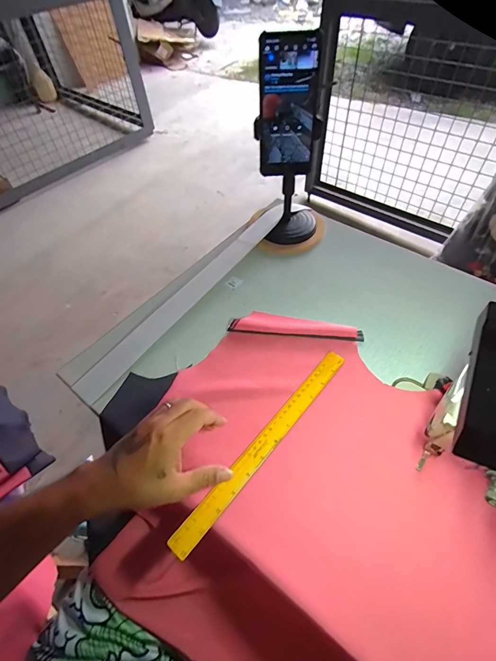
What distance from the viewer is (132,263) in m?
1.700

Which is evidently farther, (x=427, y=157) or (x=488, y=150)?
(x=427, y=157)

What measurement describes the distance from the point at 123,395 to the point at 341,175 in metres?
1.805

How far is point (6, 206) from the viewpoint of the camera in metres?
2.078

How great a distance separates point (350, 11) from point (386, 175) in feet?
2.162

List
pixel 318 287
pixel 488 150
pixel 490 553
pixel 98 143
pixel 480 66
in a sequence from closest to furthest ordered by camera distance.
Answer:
pixel 490 553, pixel 318 287, pixel 480 66, pixel 488 150, pixel 98 143

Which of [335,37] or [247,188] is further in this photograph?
[247,188]

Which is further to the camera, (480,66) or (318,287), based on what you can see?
(480,66)

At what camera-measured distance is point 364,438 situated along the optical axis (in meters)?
0.417

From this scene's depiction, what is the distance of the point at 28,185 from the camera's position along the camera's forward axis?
2.123 meters

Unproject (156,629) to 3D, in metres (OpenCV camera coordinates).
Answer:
(-0.109, 0.358, 0.409)

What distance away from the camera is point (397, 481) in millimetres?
387

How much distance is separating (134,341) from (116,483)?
0.750 ft

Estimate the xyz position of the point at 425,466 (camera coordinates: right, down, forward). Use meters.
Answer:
(0.203, 0.156, 0.392)

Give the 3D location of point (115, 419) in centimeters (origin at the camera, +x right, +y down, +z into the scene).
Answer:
(-17.1, 11.6, 44.4)

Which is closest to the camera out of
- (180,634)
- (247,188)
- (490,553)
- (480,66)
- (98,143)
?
(490,553)

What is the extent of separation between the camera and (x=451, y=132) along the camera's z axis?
1.398 m

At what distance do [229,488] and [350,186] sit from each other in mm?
1844

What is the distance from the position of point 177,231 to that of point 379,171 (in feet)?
3.459

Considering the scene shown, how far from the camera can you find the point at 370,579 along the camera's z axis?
346 mm

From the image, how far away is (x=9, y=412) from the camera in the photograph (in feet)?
2.380

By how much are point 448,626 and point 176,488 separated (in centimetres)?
28.0

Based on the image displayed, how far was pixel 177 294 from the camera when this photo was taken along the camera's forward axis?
557 mm
